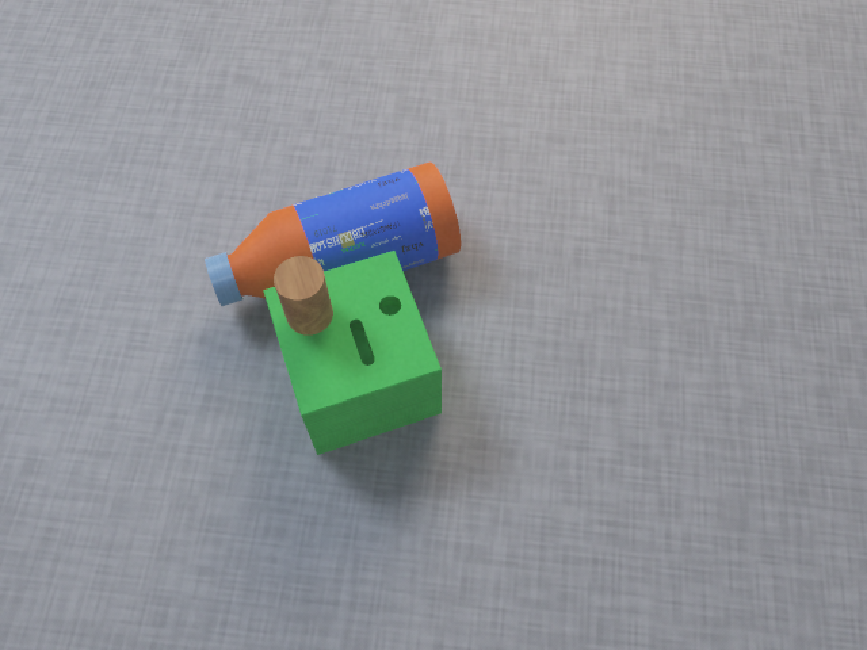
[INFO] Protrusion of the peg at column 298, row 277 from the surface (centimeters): 3.9
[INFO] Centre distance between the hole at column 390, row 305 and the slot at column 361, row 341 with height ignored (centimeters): 2.6
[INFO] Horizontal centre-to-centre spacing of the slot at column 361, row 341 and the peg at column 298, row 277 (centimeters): 3.3
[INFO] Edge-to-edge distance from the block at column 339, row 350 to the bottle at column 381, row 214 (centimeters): 0.7
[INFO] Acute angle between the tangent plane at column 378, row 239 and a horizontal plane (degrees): 44
